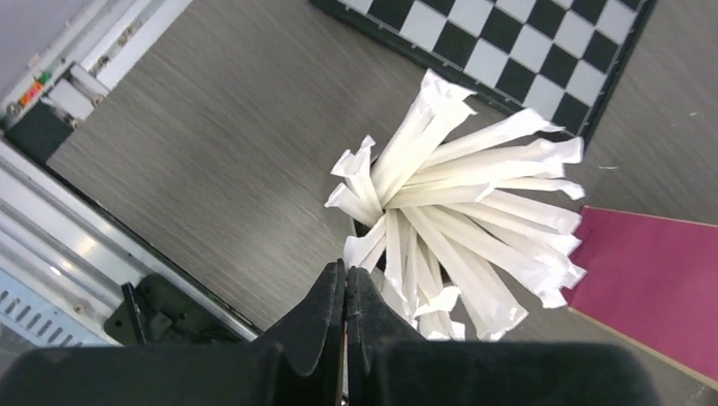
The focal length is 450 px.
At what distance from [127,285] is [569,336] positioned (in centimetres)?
47.1

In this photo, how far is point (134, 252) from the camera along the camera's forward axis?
1.339ft

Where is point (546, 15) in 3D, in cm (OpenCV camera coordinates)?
(18.7, -18.6, 45.3)

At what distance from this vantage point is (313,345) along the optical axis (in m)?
0.080

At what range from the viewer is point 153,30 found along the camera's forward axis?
1.338 feet

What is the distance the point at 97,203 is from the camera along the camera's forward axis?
40.0cm

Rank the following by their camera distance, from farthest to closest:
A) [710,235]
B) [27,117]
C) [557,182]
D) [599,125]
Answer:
1. [599,125]
2. [27,117]
3. [710,235]
4. [557,182]

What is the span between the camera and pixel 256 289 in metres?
0.433

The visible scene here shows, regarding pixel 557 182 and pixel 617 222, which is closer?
pixel 557 182

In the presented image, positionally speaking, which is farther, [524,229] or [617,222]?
[617,222]

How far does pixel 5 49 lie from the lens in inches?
15.17

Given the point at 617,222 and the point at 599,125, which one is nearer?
the point at 617,222

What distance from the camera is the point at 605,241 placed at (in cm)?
44.3

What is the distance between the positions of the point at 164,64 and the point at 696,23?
0.571m

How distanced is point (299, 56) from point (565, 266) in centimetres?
30.4

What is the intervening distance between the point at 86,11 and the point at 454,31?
1.157 ft

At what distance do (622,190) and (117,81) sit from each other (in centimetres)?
53.7

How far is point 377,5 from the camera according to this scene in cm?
42.0

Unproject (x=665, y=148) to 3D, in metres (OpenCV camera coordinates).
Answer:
(0.351, -0.062, 0.514)

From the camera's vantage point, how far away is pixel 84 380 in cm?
3.2

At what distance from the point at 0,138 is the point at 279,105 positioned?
9.71 inches

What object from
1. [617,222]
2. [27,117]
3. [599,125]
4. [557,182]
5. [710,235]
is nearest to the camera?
[557,182]

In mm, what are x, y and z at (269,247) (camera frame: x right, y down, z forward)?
(-87, 44, 433)
